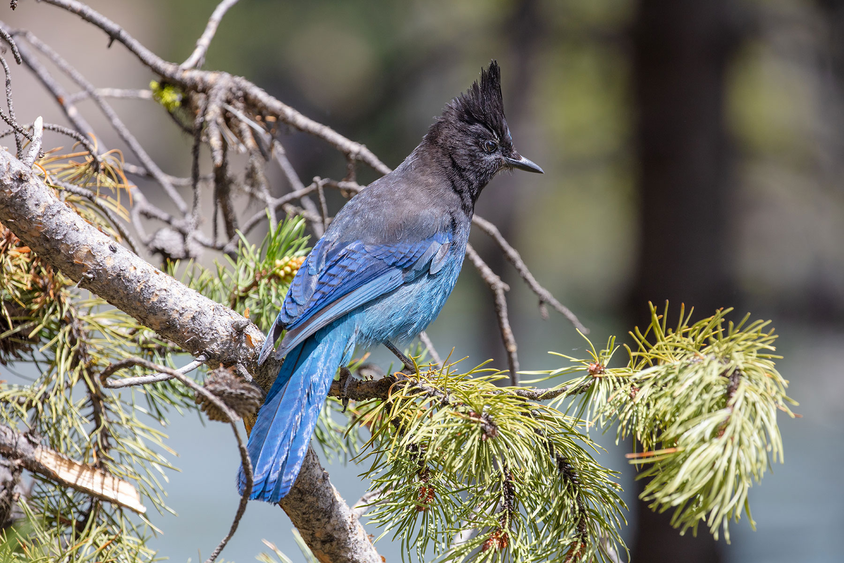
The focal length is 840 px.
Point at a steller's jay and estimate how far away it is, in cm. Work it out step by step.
Location: (376, 273)
Edge pixels: (238, 486), (498, 67)
Span in pixels = sqrt((498 - 238)**2 + (486 - 67)**2) = 493 px
Physical span ~ 29.5 cm
Distance = focal length * physical span / span in pixels = 840 * 29.5 / 493 = 50.3 cm
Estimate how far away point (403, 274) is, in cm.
50.6
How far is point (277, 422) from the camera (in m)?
0.38
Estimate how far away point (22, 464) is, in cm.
38.4
